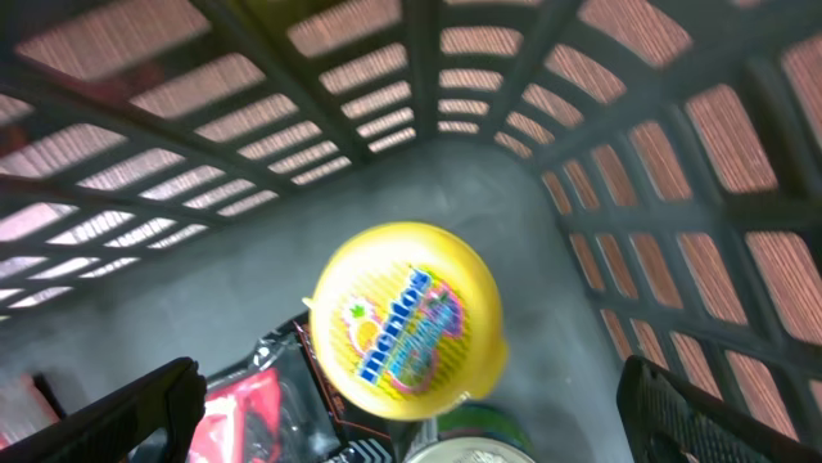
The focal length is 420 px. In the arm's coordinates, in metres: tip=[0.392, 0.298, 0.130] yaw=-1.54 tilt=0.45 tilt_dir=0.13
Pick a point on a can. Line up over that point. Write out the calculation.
Can: at (472, 435)
Where the gripper would land: (411, 355)
Error right in the picture ~ 0.023 m
Error up in the picture ~ -0.055 m
Picture right, in the arm's axes = (cos(yaw), sin(yaw)) = (cos(-1.54), sin(-1.54)) = (0.031, -1.000)
Picture up, in the arm's axes = (-sin(yaw), cos(yaw)) = (1.000, 0.031)
Move = error right * picture right + error up * picture up = 0.023 * (0.031, -1.000) + (-0.055) * (1.000, 0.031) = (-0.054, -0.025) m
New position = tip + move = (0.392, 0.298) + (-0.054, -0.025) = (0.338, 0.273) m
Distance to move = sqrt((-0.054)**2 + (-0.025)**2) = 0.060 m
Lined up before moving (within 0.02 m)? 0.060 >= 0.02, so no
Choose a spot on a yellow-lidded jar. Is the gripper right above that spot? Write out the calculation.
Yellow-lidded jar: at (406, 308)
Where the gripper would land: (411, 355)
Error right in the picture ~ -0.002 m
Error up in the picture ~ 0.013 m
Picture right, in the arm's axes = (cos(yaw), sin(yaw)) = (cos(-1.54), sin(-1.54)) = (0.031, -1.000)
Picture up, in the arm's axes = (-sin(yaw), cos(yaw)) = (1.000, 0.031)
Move = error right * picture right + error up * picture up = -0.002 * (0.031, -1.000) + 0.013 * (1.000, 0.031) = (0.013, 0.002) m
New position = tip + move = (0.392, 0.298) + (0.013, 0.002) = (0.405, 0.300) m
Distance to move = sqrt(0.013**2 + 0.002**2) = 0.013 m
Lined up (within 0.02 m)? 0.013 < 0.02, so yes
